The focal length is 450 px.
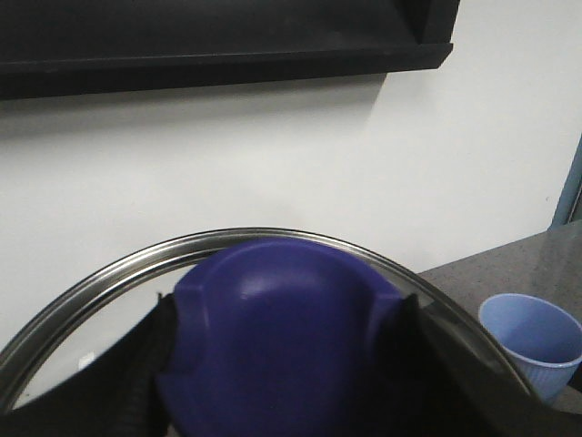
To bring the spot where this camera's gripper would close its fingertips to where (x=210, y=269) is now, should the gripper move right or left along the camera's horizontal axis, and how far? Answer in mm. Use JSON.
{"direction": "left", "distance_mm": 20}

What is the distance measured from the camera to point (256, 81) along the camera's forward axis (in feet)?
1.080

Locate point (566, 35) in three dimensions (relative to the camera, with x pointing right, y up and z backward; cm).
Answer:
(34.2, 20.5, -56.1)

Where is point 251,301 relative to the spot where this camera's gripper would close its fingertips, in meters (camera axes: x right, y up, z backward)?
(-0.010, 0.008, 0.004)

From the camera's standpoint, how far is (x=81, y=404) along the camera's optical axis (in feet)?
0.242

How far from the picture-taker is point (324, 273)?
0.117 m

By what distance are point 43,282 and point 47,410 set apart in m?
0.358

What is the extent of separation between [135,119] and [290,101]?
14.1cm

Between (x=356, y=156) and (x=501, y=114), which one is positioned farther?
(x=501, y=114)

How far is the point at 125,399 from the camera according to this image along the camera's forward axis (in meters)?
0.081

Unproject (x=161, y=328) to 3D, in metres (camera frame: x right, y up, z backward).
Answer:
(-0.028, -0.027, -0.097)

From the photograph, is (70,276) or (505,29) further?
(505,29)

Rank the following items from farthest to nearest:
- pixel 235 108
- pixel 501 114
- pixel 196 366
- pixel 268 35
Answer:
1. pixel 501 114
2. pixel 235 108
3. pixel 268 35
4. pixel 196 366

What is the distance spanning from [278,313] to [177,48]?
0.236m

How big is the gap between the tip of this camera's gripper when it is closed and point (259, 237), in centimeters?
3.5

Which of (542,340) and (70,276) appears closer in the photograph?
(70,276)

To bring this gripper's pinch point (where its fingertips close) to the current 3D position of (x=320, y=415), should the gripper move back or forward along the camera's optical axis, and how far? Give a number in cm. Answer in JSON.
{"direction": "back", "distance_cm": 1.8}

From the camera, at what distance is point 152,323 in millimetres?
101

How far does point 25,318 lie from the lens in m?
0.385

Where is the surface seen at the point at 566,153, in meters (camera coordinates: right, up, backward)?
(0.417, 0.071, -0.686)

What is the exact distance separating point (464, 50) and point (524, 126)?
0.178 m

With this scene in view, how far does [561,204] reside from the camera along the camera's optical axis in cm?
74.9

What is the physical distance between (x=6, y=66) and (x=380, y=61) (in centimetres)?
26.2

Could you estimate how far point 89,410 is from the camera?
0.248 ft

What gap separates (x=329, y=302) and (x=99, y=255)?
1.087 ft

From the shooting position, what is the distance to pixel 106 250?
1.295 ft

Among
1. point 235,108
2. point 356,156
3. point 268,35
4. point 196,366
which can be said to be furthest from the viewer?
point 356,156
